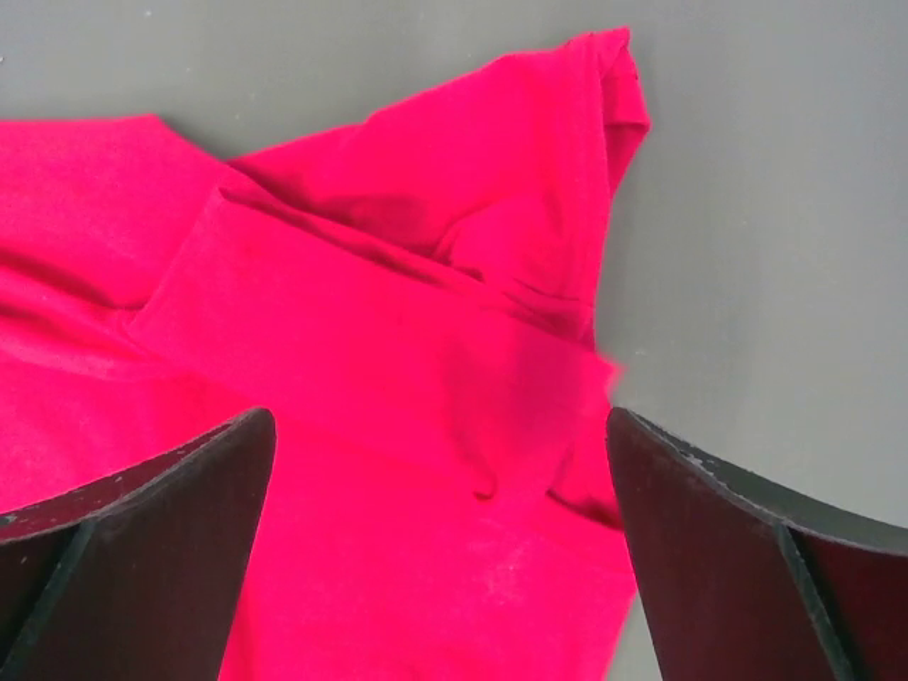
TCP lateral offset to the red cloth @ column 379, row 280 = 0.025 m to the left
the red cloth forward offset from the jaw tips along the tool axis = 0.077 m
